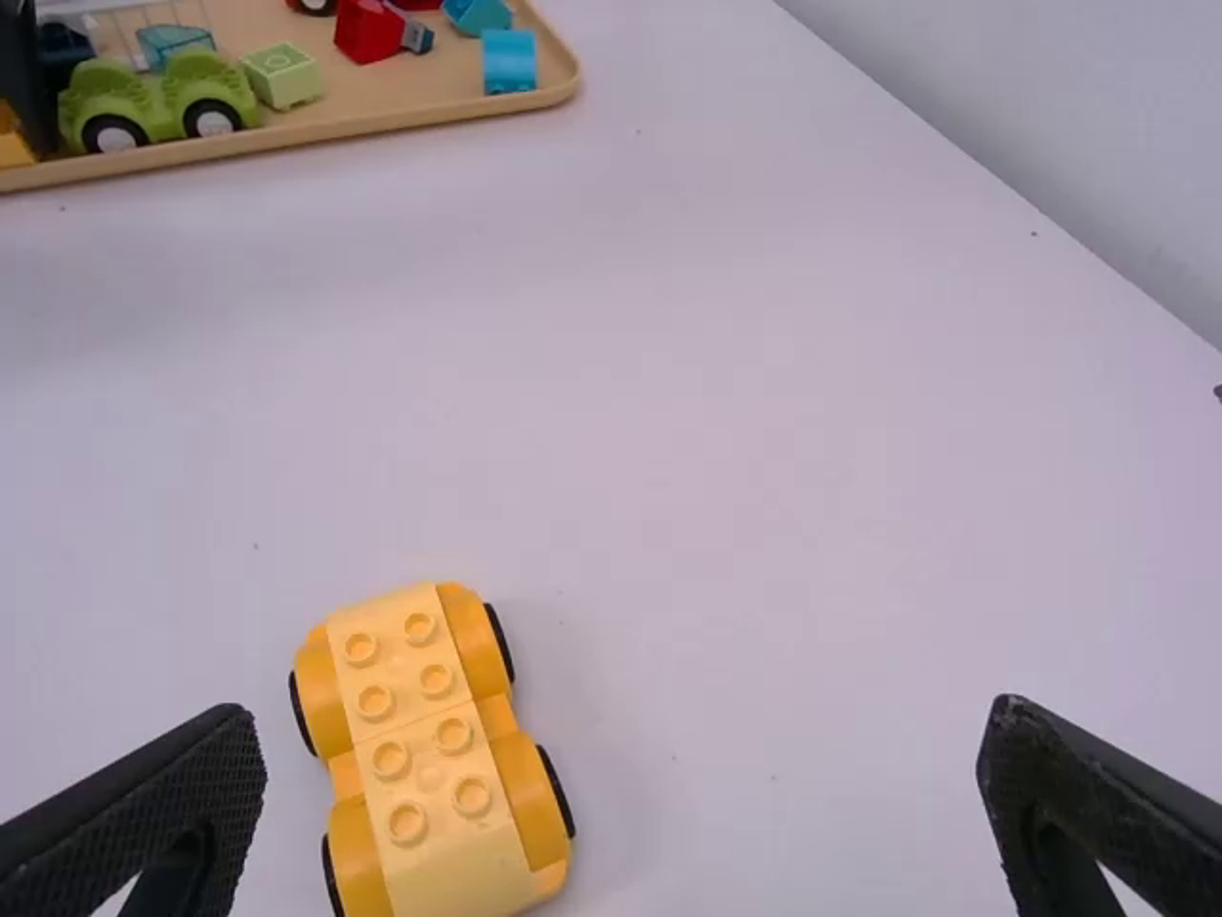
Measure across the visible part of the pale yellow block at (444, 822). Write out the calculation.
Physical size ≈ 3.2 cm
Endpoints: (379, 845), (507, 801)
Size in pixels = sqrt((507 - 379)^2 + (845 - 801)^2) = 135 px
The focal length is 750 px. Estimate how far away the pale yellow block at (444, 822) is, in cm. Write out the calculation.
Distance = focal length * physical size / size in pixels = 750 * 3.2 / 135 = 17.8 cm
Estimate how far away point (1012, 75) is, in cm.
45.2
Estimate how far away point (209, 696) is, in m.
0.233
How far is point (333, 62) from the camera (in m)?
0.483
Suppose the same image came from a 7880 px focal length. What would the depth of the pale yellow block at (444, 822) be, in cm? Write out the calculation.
Distance = focal length * physical size / size in pixels = 7880 * 3.2 / 135 = 186.8 cm
